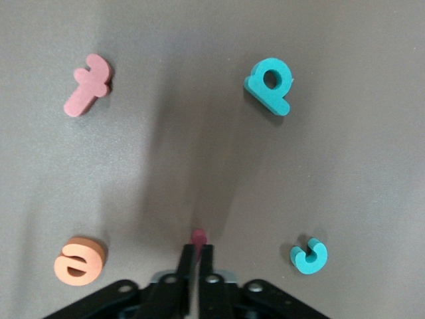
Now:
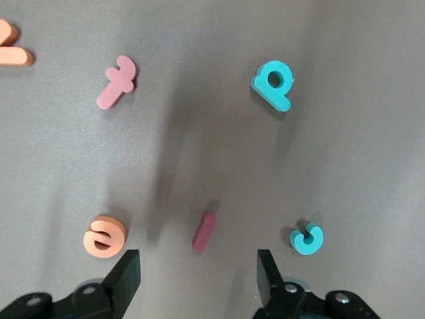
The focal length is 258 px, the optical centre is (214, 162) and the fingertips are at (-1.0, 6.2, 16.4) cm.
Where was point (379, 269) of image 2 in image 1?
[388, 285]
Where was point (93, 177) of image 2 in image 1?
[65, 194]
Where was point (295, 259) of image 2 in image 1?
[297, 278]
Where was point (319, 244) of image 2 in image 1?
[323, 262]
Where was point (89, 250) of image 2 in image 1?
[61, 278]
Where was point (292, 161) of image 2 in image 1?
[292, 170]
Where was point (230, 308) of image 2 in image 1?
out of view
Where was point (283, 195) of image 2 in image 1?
[283, 208]
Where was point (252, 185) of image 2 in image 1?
[247, 198]
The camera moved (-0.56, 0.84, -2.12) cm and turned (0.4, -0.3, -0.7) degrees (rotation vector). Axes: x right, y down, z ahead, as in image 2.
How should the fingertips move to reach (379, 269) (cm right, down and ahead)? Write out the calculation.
Match in image 1: (388, 285)
Lens distortion: small
Corrected for the turn = (388, 285) rotated by (-0.4, 0.3, 0.7) degrees = (389, 290)
Shift in y = 290 - 269 = 21 px
Pixels from centre = 290 - 162 = 128 px
Depth = (focal length × move down - pixels from centre × move ahead) / shift = (258 × 0.84 - 128 × (-2.12)) / 21 = (216.72 - (-271.36)) / 21 = 488.08 / 21 = 23.2 cm
Right of the camera ≈ 15.0 cm
Down from the camera ≈ 9.7 cm
From the fingertips = (right, down, depth) - fingertips = (15.0, 9.7, 23.2) - (-1.0, 6.2, 16.4) = (16.0, 3.5, 6.8) cm
Is that point where the fingertips would close? no
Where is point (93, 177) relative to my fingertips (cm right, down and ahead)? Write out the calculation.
Match in image 1: (65, 194)
Lens distortion: small
Corrected for the turn = (65, 194) rotated by (-0.4, 0.3, 0.7) degrees = (66, 194)
Shift in x = 66 - 93 = -27 px
Pixels from centre = 66 - 214 = -148 px
Depth = (focal length × move right - pixels from centre × move ahead) / shift = (258 × (-0.56) - (-148) × (-2.12)) / (-27) = (-144.48 - 313.76) / (-27) = -458.24 / (-27) = 17.0 cm
Right of the camera = (x - centre x) × depth / focal length = (93 - 214) × 17.0 / 258 = -8.0 cm
Down from the camera = (y - centre y) × depth / focal length = (177 - 162) × 17.0 / 258 = 1.0 cm
From the fingertips = (right, down, depth) - fingertips = (-8.0, 1.0, 17.0) - (-1.0, 6.2, 16.4) = (-7.0, -5.2, 0.6) cm
Is that point where the fingertips would close? no
